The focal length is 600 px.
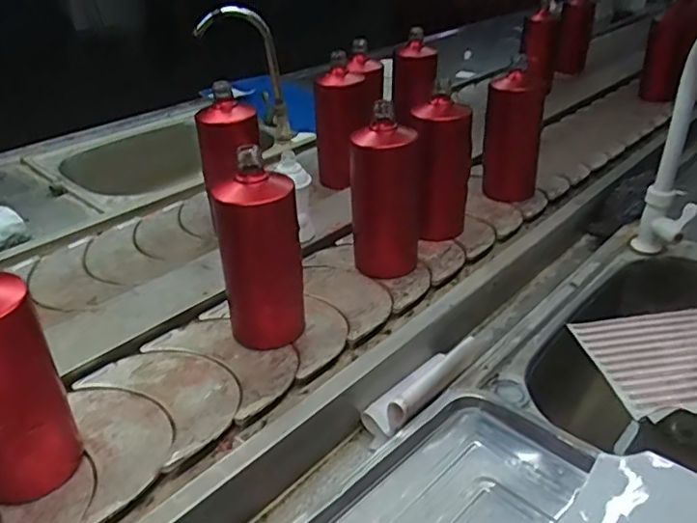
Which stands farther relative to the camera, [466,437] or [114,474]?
[466,437]

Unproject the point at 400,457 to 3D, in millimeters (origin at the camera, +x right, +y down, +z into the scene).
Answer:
(47, 177, 543)

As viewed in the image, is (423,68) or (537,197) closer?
(537,197)

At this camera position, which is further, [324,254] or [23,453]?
[324,254]

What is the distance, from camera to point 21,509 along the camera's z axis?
0.484 m

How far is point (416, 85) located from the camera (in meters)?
1.198

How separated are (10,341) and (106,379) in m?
0.180

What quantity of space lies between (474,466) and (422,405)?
86 millimetres

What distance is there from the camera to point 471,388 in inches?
23.73

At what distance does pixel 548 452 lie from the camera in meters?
0.534

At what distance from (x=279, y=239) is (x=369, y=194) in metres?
0.167

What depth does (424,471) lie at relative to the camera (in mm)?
531

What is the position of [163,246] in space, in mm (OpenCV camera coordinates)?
(-265, -21, 862)

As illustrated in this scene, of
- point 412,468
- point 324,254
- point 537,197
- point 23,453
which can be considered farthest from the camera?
point 537,197

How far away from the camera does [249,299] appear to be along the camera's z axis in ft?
2.116

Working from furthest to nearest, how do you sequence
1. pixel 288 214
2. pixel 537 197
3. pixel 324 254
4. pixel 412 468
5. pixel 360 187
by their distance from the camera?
pixel 537 197 → pixel 324 254 → pixel 360 187 → pixel 288 214 → pixel 412 468

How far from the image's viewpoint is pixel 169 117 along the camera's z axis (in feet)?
4.744

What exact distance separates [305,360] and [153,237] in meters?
0.381

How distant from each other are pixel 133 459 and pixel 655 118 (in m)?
1.317

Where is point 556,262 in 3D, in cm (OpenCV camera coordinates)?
(30.7, 0.2, 88.9)

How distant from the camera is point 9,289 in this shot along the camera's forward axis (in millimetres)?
445

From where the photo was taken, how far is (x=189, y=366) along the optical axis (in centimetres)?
63.6

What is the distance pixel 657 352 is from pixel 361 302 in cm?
33.6
